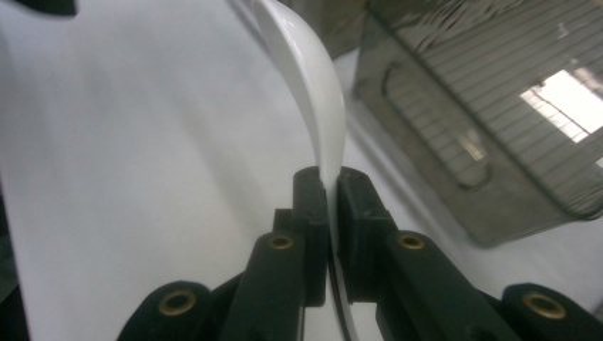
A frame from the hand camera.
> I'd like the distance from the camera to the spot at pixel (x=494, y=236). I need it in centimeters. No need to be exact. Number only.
17
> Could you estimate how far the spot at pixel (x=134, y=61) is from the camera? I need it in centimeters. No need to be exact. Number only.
26
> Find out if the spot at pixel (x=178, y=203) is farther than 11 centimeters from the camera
yes
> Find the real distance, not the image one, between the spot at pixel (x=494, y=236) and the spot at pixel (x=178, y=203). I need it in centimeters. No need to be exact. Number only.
20
